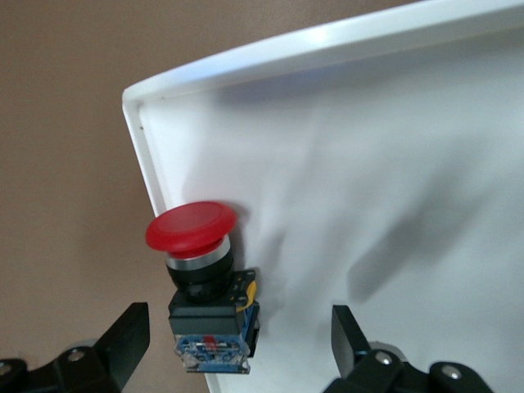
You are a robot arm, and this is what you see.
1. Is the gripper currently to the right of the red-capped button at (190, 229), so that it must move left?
yes
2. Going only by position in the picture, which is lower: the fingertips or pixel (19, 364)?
pixel (19, 364)
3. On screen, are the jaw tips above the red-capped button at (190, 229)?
no
